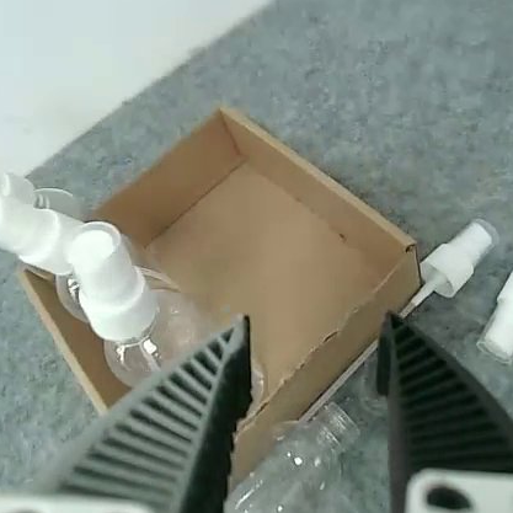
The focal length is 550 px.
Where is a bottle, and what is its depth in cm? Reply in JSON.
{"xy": [279, 492], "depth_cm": 27.8}
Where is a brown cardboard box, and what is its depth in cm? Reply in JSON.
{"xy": [252, 230], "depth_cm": 38.0}
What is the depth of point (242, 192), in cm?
40.0
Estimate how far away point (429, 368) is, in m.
0.106
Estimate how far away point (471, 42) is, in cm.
42.8
